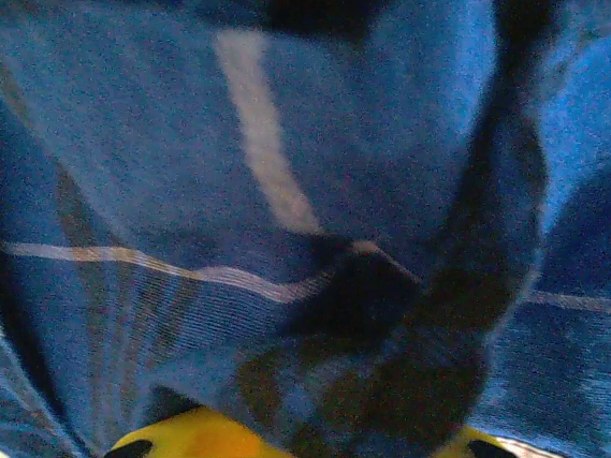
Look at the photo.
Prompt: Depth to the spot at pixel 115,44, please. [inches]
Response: About 2.9 in

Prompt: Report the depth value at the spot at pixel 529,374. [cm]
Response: About 8.1 cm

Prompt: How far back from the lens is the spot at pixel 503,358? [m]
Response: About 0.083 m

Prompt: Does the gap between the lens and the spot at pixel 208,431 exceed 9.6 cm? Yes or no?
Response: No

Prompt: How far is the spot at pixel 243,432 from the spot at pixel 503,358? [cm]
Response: About 5.2 cm

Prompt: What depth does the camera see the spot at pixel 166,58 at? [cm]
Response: About 7.1 cm

